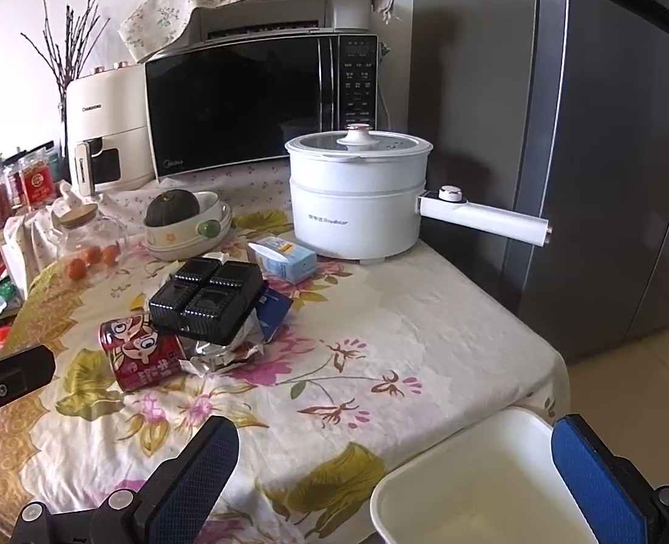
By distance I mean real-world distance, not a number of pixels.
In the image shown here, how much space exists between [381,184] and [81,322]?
501 mm

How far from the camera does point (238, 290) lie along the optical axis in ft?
1.290

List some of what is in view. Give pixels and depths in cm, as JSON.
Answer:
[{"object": "black plastic tray", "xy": [207, 300], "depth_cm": 37.7}, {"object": "grey fridge", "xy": [608, 126], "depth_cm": 43.8}, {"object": "small blue-white carton", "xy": [283, 259], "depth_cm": 53.6}, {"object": "white electric pot", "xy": [358, 199], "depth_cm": 52.3}, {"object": "white bin", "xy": [492, 529], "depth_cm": 43.1}]

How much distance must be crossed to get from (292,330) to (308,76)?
0.477 metres

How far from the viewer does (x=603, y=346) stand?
713 millimetres

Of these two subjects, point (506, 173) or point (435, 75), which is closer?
point (506, 173)

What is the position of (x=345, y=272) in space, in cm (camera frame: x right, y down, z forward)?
(1.6, 0.1, 56.5)

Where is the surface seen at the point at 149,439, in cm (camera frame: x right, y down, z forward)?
(-19.1, 15.7, 31.6)

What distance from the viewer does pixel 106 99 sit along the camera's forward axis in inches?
25.44

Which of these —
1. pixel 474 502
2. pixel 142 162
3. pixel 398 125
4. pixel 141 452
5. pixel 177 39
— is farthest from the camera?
pixel 398 125

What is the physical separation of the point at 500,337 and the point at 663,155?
1.701 feet

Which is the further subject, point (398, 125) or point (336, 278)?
point (398, 125)

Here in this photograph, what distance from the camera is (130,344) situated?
36.7 cm

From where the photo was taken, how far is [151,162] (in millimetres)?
773

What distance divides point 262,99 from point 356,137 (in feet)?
0.734

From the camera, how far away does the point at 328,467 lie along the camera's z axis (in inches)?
11.24

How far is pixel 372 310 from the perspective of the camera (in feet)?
1.563

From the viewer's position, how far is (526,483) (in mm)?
374
